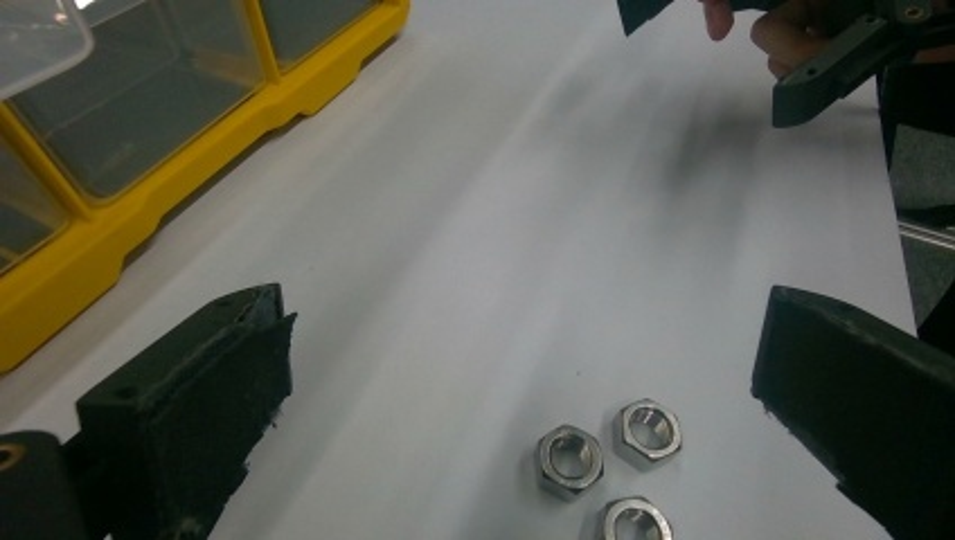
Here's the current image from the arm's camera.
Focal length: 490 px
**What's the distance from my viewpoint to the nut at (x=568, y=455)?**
0.172 m

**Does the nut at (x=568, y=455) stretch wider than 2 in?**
no

